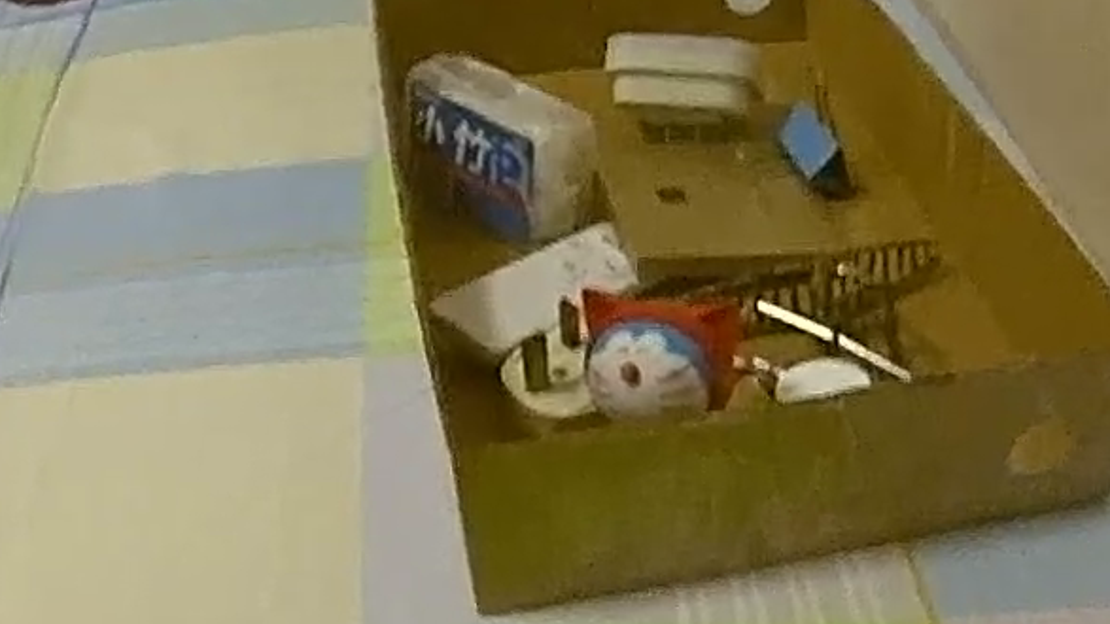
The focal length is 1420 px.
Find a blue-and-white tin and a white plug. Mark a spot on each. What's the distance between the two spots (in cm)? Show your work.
Blue-and-white tin: pixel (498, 152), depth ≈ 53.9 cm
White plug: pixel (681, 61), depth ≈ 56.1 cm
Gap in the image plane ≈ 8.8 cm
Depth gap = 56.1 - 53.9 = 2.2 cm
Distance = √(gap in the image plane² + depth gap²) = √(8.8² + 2.2²) = 9.1 cm
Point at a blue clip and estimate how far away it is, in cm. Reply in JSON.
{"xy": [810, 146], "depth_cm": 55.6}
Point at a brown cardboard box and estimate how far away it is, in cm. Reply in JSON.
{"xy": [810, 530], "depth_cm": 41.9}
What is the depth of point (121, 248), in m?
0.606
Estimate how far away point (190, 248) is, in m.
0.600
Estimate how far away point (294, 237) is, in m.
0.597
